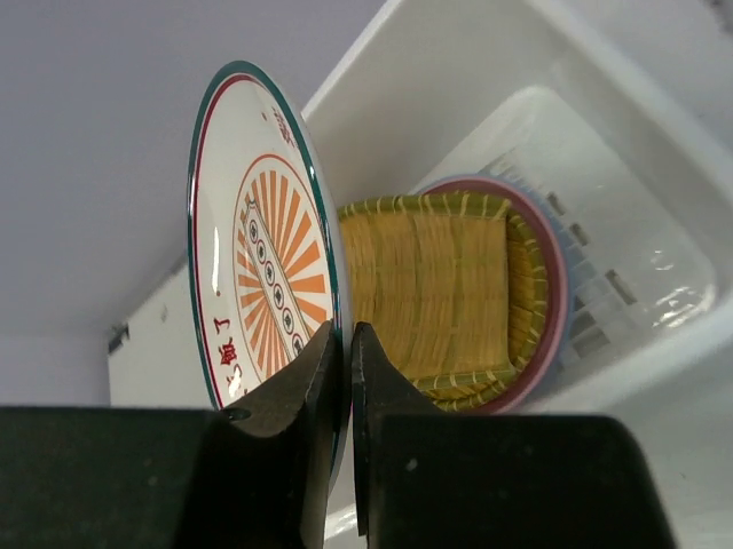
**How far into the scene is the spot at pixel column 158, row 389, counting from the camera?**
81.7 cm

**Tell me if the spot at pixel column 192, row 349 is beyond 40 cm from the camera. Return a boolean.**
true

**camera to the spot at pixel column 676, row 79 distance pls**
32.7 cm

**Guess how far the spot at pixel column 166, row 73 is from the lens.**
48.5 cm

